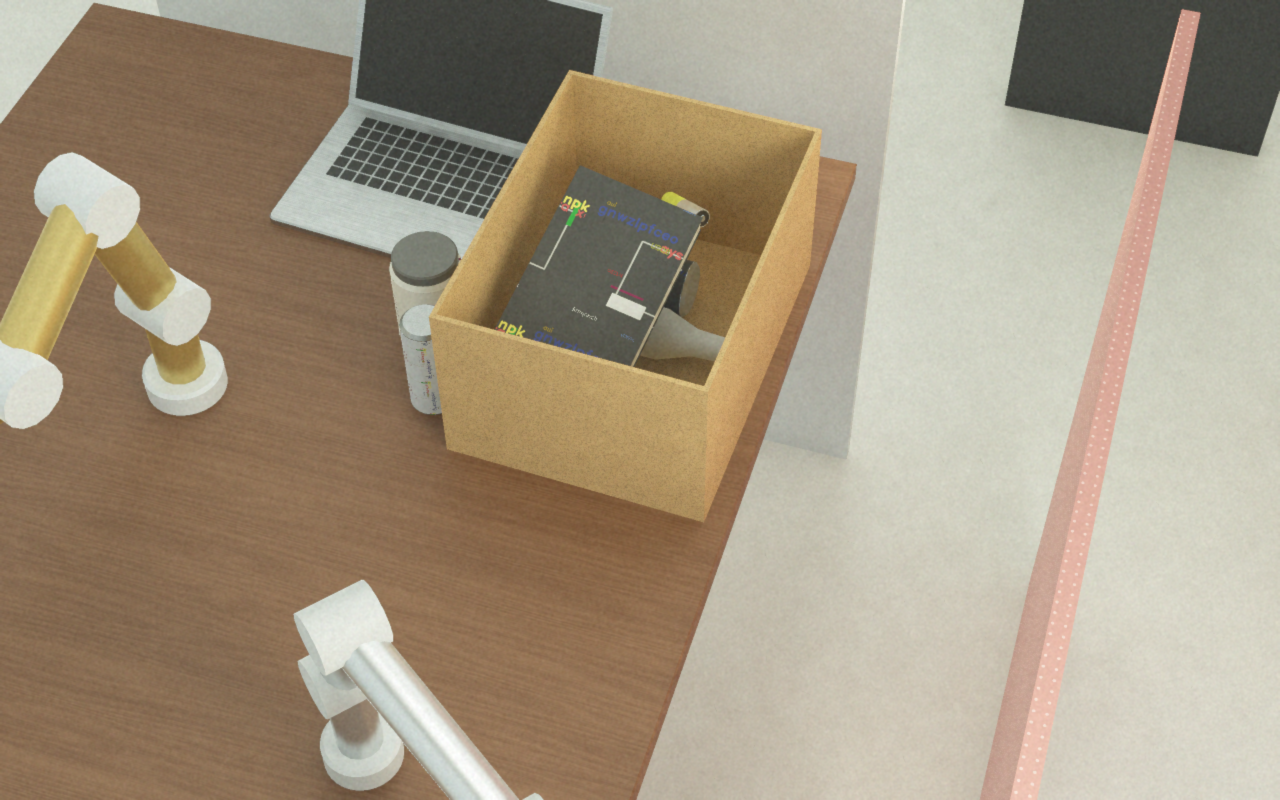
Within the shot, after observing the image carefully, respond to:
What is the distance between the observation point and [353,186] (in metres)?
2.378

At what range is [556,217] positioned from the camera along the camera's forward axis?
6.912 ft

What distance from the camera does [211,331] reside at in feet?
7.365

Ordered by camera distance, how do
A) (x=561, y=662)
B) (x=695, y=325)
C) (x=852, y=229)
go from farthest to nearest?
1. (x=852, y=229)
2. (x=695, y=325)
3. (x=561, y=662)

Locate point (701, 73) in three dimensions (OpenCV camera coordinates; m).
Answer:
(0.083, -0.440, 2.593)

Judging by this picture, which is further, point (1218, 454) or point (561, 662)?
point (1218, 454)

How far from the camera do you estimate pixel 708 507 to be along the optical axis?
2070mm

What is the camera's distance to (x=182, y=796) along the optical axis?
1.865m

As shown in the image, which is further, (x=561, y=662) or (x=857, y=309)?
(x=857, y=309)

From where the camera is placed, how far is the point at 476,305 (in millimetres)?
2081

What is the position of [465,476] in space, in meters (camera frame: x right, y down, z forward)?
(-0.191, 0.084, 2.108)

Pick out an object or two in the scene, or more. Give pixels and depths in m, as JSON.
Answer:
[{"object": "laptop", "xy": [438, 115], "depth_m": 2.438}]

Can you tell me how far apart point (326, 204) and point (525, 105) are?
275mm

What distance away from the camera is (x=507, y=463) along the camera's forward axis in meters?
2.112

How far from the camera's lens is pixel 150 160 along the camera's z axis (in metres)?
2.427

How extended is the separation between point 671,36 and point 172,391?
0.846 metres

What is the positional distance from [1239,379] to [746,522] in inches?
34.84

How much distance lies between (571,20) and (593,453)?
1.951ft
